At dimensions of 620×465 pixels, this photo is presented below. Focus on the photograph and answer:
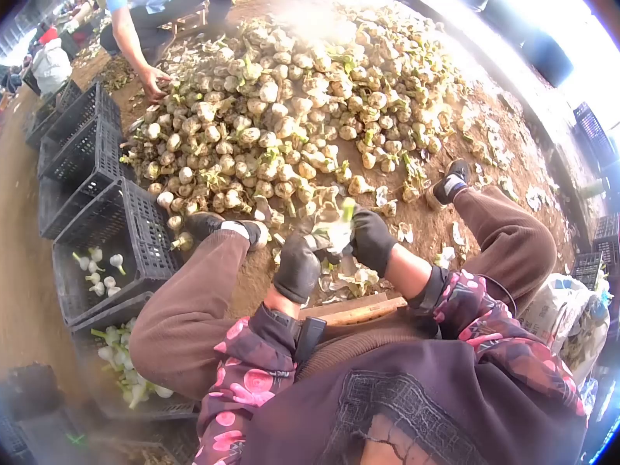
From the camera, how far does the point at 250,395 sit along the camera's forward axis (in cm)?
25.3

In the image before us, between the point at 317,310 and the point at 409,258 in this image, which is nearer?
the point at 409,258

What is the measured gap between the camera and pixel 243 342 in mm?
292

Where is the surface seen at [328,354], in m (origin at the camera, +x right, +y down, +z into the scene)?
(0.029, 0.182, 0.322)

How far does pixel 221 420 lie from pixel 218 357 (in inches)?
4.15

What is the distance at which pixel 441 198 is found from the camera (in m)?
0.635

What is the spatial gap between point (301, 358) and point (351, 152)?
2.037 feet

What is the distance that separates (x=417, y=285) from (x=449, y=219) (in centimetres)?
47.6

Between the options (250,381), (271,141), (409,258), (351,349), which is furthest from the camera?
(271,141)

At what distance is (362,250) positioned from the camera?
1.222 ft

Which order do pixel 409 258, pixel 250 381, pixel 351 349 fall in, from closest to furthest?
pixel 250 381 → pixel 351 349 → pixel 409 258

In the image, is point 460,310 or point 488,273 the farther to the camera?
point 488,273

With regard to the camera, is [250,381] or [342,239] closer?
[250,381]

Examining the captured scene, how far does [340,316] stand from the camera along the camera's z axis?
1.618 feet

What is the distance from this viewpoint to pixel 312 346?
32.4 centimetres

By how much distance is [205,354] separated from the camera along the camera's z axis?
0.309 metres

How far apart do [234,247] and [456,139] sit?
84.8cm

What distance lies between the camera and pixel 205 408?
0.232 m

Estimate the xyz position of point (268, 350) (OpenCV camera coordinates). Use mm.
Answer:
(-56, 160, 292)

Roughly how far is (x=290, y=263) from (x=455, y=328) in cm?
26.3

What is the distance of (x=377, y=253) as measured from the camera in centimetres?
35.6

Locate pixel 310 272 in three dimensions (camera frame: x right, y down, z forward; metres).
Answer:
(0.001, 0.056, 0.337)

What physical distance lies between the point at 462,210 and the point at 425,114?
1.079ft
